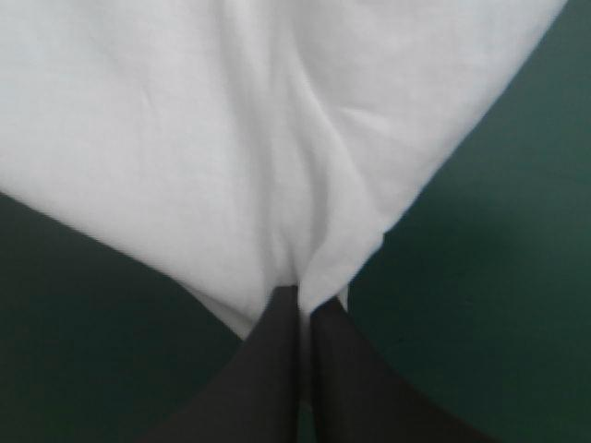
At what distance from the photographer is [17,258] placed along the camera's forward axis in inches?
6.58

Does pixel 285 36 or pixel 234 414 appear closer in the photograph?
pixel 234 414

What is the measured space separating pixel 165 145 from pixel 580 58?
123mm

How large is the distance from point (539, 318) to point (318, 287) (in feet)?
0.263

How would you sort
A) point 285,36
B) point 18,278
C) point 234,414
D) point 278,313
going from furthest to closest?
1. point 18,278
2. point 285,36
3. point 278,313
4. point 234,414

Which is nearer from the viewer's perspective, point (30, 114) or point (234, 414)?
point (234, 414)

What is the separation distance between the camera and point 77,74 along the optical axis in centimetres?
14.2

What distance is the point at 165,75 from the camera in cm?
13.9

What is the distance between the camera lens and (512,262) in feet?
0.473

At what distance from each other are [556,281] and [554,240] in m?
0.014

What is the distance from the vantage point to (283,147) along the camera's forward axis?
0.135 m

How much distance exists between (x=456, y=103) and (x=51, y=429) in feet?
0.631

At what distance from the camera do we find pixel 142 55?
0.454 ft

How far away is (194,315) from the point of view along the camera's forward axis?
0.163 metres

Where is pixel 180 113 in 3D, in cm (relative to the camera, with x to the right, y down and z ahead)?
(-3.5, -2.7, 14.1)

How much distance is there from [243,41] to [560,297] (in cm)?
12.5

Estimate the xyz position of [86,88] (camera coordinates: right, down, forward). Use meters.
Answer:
(-0.064, -0.035, 0.142)

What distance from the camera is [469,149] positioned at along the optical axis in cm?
13.9

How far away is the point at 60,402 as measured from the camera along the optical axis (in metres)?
0.178

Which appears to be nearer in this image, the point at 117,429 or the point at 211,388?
the point at 211,388

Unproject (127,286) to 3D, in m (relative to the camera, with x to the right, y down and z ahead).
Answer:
(-0.060, 0.031, 0.164)

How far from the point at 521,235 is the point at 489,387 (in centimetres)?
5.3

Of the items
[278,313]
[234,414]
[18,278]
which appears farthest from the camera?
[18,278]
